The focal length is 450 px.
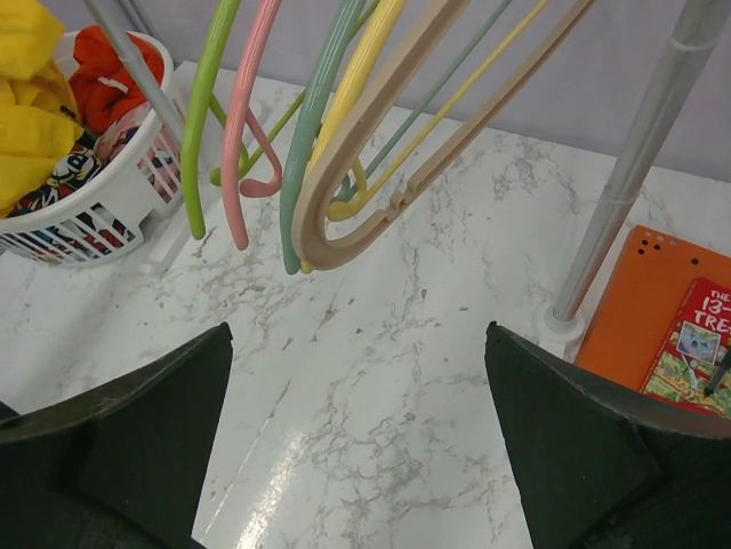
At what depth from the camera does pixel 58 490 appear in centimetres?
6.5

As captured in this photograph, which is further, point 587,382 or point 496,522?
point 496,522

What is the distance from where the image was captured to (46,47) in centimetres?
53.5

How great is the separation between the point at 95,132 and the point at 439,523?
76.5cm

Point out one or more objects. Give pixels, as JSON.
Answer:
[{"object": "pink hanger", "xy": [246, 127]}]

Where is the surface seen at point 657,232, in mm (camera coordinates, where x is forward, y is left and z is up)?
(572, -380, 55)

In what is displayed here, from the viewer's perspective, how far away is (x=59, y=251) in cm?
65.2

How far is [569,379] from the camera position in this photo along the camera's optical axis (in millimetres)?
97

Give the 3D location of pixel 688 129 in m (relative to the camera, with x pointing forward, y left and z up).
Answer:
(0.591, -0.435, 0.195)

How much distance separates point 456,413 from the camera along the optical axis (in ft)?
1.711

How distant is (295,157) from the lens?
0.114m

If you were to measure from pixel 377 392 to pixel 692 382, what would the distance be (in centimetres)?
34.4

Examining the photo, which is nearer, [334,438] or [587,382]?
[587,382]

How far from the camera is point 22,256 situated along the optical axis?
748 millimetres

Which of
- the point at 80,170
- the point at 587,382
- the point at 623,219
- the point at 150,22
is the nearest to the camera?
the point at 587,382

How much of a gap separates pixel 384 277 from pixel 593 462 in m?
0.545

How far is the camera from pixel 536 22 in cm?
56.6

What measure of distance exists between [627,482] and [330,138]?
9.4 cm
